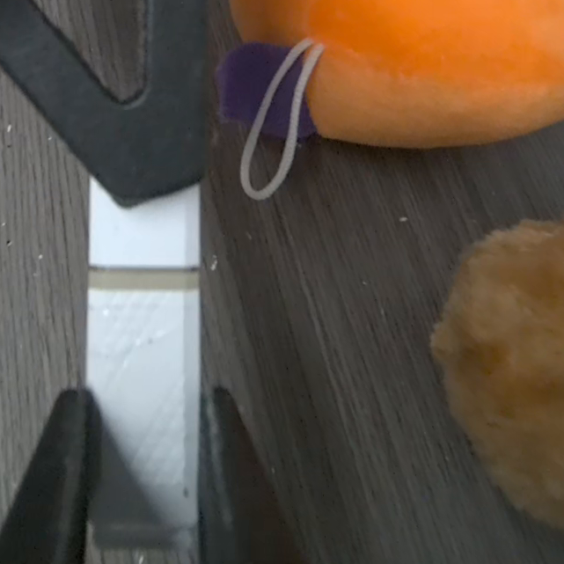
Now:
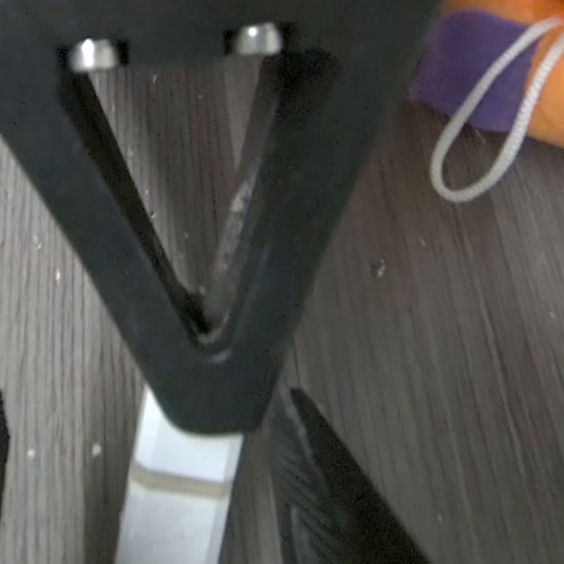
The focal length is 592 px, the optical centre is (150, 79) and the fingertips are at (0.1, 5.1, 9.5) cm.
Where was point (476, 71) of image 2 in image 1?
[261, 89]
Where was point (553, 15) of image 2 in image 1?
[308, 34]
